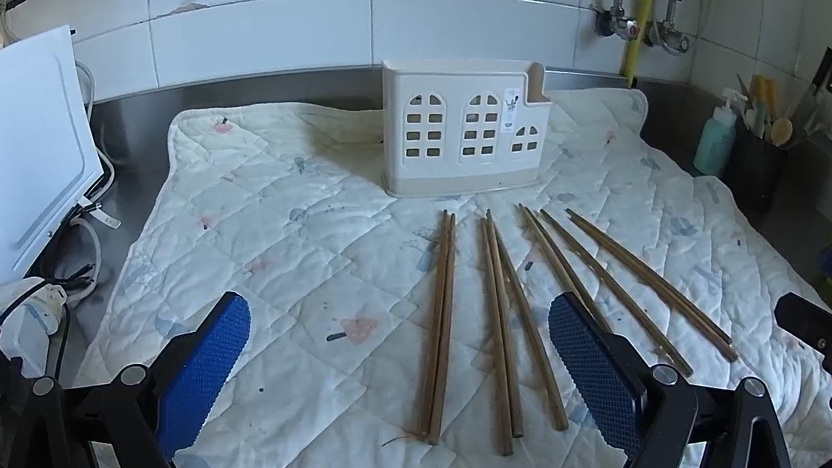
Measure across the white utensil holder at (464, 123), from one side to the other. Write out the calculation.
True size ≈ 15.5 cm
Edges: (466, 60), (468, 193)
Size in pixels = sqrt((468 - 466)^2 + (193 - 60)^2) = 133 px
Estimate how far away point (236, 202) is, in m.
0.403
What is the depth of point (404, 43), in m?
0.502
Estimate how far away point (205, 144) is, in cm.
47.8
